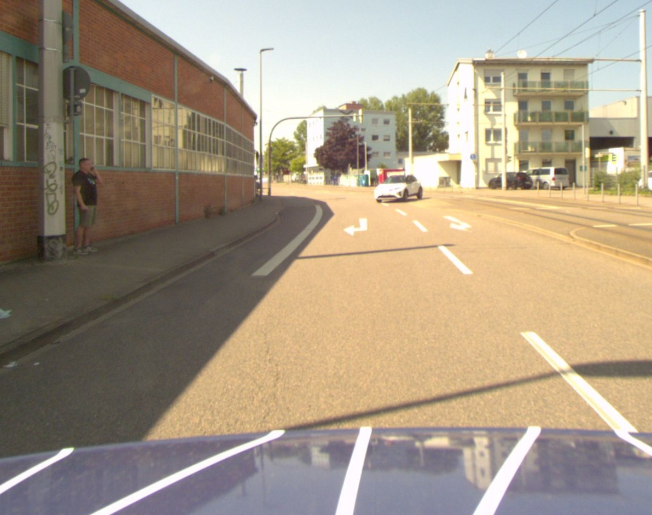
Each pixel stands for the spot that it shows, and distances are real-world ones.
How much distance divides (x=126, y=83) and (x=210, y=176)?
6280mm

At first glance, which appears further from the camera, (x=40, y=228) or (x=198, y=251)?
(x=198, y=251)

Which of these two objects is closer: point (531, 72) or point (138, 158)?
point (138, 158)

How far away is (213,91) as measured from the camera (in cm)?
1775

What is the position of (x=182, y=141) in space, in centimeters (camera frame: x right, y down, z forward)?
(-481, -399, 1703)

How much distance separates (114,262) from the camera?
377 inches

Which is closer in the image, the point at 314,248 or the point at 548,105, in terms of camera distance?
the point at 314,248

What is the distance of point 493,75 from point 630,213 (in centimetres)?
3071

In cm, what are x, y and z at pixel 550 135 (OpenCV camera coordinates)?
(2114, -1134, 4379)

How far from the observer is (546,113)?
138 feet

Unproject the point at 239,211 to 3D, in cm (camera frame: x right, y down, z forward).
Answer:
(-374, -213, 2258)

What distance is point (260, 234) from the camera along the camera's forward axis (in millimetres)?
14590

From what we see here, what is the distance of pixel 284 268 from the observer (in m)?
9.49

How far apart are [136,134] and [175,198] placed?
2101mm

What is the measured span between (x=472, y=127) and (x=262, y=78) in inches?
900

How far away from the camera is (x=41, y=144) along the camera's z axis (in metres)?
8.14

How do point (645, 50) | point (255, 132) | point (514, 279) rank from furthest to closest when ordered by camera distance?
point (255, 132) > point (645, 50) > point (514, 279)

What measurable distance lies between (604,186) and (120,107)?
27.0m

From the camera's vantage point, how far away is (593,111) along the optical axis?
51.1 metres

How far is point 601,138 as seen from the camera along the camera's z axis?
164 feet

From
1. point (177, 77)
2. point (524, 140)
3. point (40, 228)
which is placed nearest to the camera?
point (40, 228)

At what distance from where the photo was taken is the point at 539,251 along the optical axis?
10.0 metres

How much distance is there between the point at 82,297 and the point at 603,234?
36.2ft
